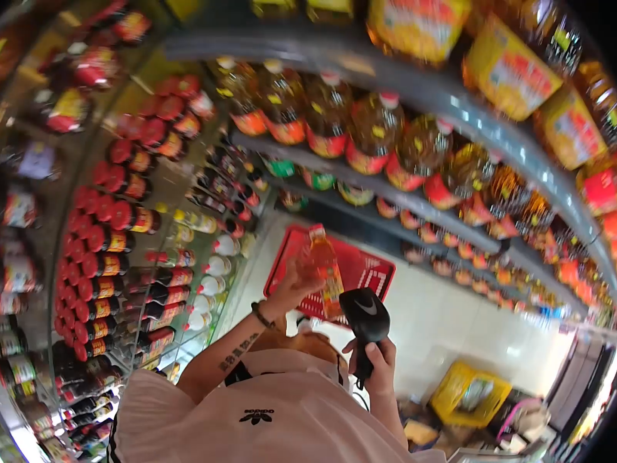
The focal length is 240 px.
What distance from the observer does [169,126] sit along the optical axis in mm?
434

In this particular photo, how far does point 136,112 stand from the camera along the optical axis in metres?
0.42

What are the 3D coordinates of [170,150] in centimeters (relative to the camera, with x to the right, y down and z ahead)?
(-32.8, -20.0, 47.8)

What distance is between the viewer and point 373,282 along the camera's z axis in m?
1.07

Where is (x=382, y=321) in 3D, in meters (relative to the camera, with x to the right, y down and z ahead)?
(0.118, 0.137, 0.338)

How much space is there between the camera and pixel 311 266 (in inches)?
19.00

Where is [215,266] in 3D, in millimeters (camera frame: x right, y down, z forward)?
(-421, 157, 1006)

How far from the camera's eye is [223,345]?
16.87 inches

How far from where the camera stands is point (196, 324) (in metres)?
1.00

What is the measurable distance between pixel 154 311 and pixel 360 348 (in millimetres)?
659

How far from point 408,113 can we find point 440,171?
188mm

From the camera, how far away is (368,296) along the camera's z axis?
14.98 inches

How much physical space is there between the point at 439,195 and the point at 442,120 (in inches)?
8.98

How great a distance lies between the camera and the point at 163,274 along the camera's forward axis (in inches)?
24.32

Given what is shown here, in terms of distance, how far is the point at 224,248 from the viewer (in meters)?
1.01

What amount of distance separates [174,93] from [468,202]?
0.77 m

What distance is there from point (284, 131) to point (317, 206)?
0.81 meters
